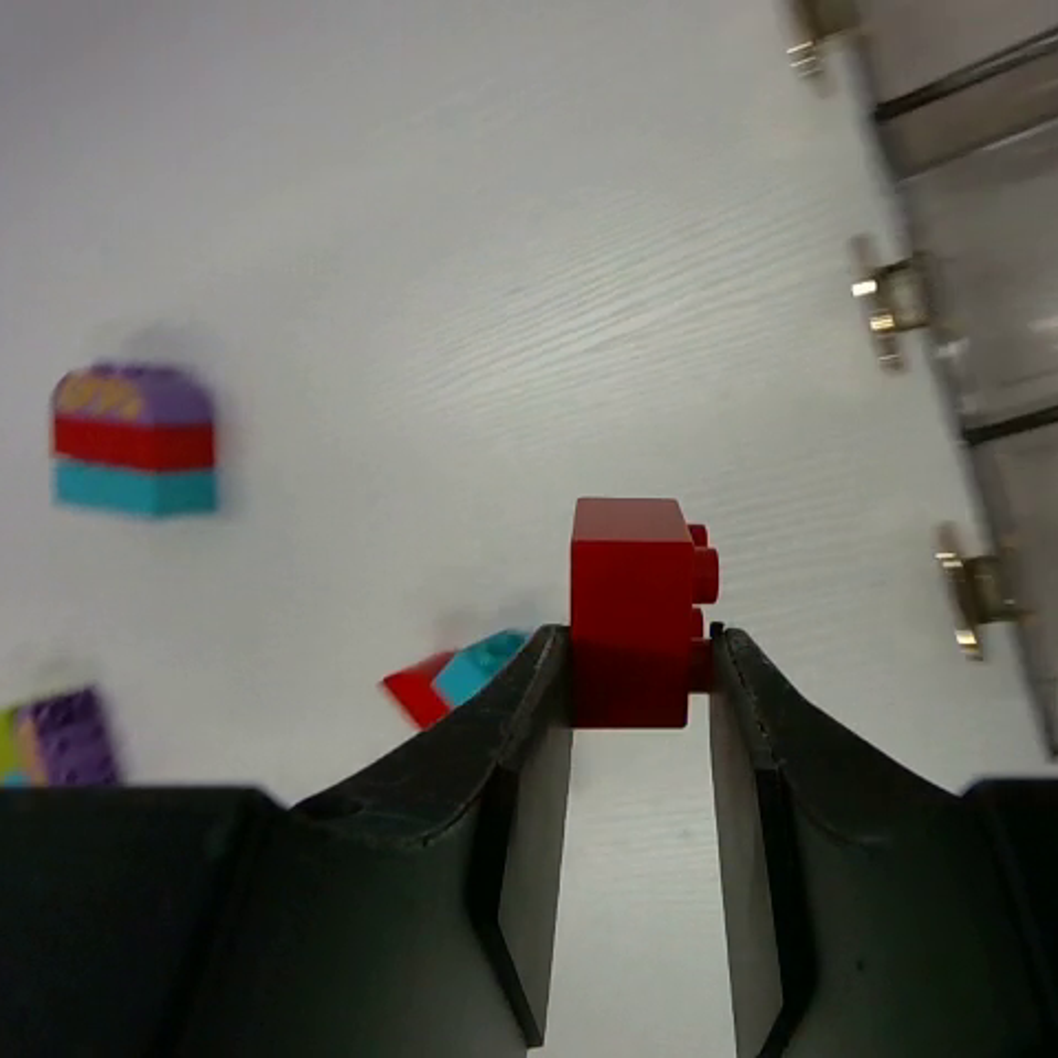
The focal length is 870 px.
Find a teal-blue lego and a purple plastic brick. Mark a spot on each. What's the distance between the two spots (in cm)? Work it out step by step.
Teal-blue lego: pixel (91, 486), depth ≈ 36.9 cm
Purple plastic brick: pixel (146, 395), depth ≈ 35.0 cm
Offset across the image ≈ 5.0 cm
Depth offset = 36.9 - 35.0 = 1.9 cm
Straight-line distance = sqrt(offset across the image^2 + depth offset^2) = sqrt(5.0^2 + 1.9^2) = 5.3 cm
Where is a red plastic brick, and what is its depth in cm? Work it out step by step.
Position in the image: (102, 441)
Edge pixels: (52, 441), (215, 449)
Span in pixels = sqrt((215 - 52)^2 + (449 - 441)^2) = 163 px
Real span ≈ 7.0 cm
Depth = focal length * real span / span in pixels = 870 * 7.0 / 163 = 37.4 cm
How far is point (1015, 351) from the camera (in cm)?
25.1
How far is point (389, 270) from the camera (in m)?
0.33
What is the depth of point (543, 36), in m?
0.30
